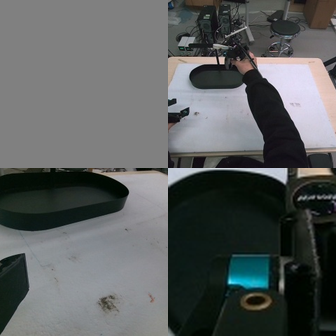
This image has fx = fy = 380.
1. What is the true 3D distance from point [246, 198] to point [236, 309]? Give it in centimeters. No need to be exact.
31
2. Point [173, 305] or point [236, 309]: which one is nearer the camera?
point [236, 309]
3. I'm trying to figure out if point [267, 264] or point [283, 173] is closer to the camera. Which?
point [267, 264]
